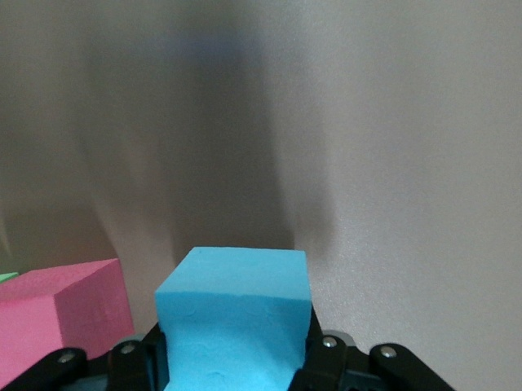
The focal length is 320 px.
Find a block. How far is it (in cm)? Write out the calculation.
Position in the image: (234, 305)
Opposite edges: (159, 319), (309, 319)
Apparent size = 309 − 159 = 150 px
Physical size ≈ 5.6 cm
Depth = focal length × physical size / apparent size = 320 × 5.6 / 150 = 11.9 cm
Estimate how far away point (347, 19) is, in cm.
18.3
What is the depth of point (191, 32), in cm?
18.8
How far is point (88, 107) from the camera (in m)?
0.19
